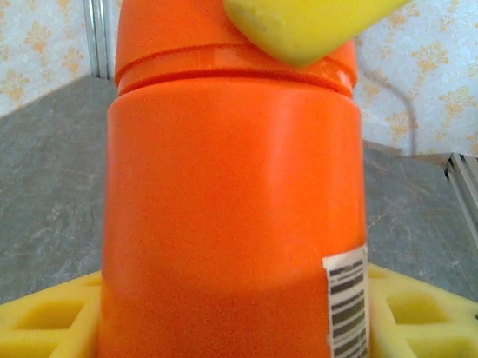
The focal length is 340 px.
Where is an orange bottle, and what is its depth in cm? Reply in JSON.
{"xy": [234, 190], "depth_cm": 4.9}
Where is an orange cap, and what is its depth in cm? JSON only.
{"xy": [174, 31], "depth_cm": 5.4}
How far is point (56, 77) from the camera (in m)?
0.646
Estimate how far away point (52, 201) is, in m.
0.406
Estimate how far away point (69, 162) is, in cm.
46.9
